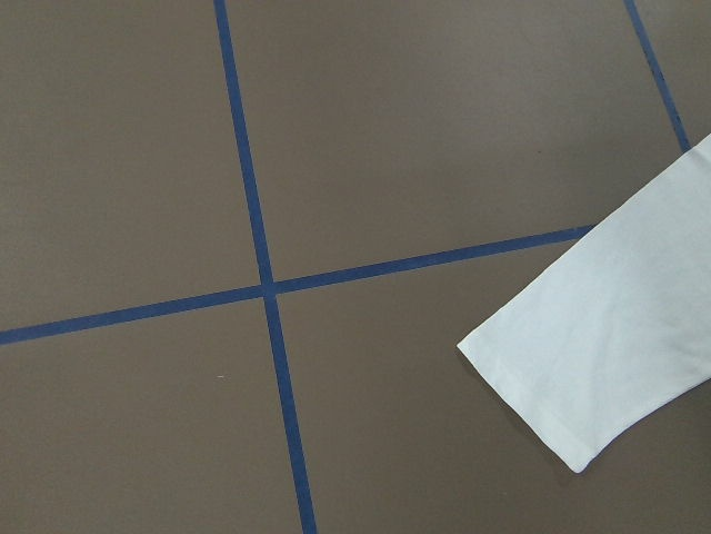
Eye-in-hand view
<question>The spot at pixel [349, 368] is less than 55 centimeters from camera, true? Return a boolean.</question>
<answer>True</answer>
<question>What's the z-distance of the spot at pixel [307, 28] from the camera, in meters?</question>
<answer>0.471 meters.</answer>
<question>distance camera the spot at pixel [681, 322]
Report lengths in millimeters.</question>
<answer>435 millimeters.</answer>
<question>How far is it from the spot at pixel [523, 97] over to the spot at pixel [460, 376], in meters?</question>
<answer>0.262 meters.</answer>
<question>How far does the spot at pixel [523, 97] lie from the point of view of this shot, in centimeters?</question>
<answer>47.5 centimeters.</answer>
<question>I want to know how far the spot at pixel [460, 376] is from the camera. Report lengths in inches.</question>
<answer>16.0 inches.</answer>
